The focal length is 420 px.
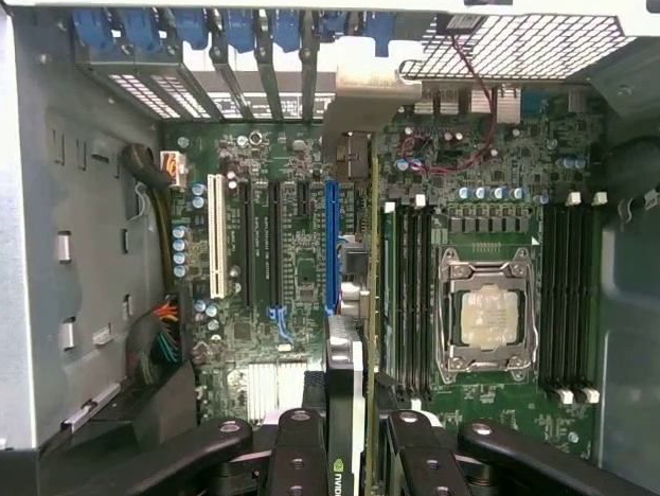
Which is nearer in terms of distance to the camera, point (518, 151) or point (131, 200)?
point (131, 200)

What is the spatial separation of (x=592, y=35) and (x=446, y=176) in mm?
122

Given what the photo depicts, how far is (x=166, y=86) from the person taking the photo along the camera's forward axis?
219 millimetres

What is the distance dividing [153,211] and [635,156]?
0.332 metres

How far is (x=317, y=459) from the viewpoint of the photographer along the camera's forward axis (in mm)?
85

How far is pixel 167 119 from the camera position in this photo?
284mm

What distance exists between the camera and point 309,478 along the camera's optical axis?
0.078 meters

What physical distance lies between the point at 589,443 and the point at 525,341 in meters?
0.102

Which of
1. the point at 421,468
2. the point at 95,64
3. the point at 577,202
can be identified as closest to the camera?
the point at 421,468

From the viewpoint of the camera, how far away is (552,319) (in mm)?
317

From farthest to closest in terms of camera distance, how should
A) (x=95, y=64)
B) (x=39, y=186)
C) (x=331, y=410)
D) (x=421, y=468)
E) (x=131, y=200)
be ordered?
1. (x=131, y=200)
2. (x=95, y=64)
3. (x=39, y=186)
4. (x=331, y=410)
5. (x=421, y=468)

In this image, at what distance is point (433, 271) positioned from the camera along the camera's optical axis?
1.018 ft

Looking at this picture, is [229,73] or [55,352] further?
[229,73]

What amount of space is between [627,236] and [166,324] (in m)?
0.327

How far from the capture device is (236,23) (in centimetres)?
17.6

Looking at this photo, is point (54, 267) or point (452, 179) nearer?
point (54, 267)

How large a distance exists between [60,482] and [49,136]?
141 millimetres

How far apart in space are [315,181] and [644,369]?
26.0 cm

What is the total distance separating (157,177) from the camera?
0.793ft

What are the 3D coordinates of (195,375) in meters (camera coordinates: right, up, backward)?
(-0.099, -0.094, -0.303)

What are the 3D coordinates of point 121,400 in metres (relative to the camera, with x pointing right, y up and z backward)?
(-0.107, -0.078, -0.211)

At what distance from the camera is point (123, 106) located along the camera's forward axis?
0.238 m

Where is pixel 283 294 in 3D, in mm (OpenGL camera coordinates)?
(-34, -34, -305)
